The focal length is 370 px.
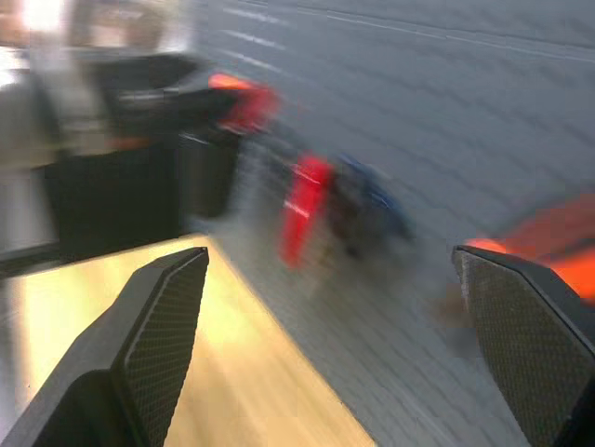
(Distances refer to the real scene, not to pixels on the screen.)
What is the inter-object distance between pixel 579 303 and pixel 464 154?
0.182 metres

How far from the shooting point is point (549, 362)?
66mm

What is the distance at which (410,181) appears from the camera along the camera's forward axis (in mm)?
267

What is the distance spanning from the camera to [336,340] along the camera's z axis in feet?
1.306

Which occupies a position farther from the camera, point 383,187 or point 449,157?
point 383,187

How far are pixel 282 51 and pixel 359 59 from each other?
10.7cm

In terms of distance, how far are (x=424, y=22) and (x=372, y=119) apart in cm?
7.3

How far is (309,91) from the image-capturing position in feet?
1.107

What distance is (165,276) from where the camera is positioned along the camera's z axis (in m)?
0.077

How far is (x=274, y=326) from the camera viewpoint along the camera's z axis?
50.5cm

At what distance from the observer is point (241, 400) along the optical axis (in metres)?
0.409

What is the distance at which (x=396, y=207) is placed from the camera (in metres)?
0.281

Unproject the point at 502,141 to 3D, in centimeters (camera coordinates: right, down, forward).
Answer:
(12.1, -4.8, 21.0)

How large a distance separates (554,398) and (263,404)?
1.279 ft

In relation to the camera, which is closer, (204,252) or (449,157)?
(204,252)

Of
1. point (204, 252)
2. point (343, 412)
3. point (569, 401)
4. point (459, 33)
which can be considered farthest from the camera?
point (343, 412)

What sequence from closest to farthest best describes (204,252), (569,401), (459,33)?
1. (569,401)
2. (204,252)
3. (459,33)

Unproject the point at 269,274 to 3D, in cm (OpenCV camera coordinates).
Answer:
(-3.3, 6.8, 49.9)

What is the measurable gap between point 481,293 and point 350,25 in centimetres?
26.1

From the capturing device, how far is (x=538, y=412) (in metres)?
0.070

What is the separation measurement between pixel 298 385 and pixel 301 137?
284 millimetres

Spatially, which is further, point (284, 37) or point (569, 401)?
point (284, 37)

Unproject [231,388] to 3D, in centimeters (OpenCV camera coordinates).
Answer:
(-7.2, 18.9, 41.9)
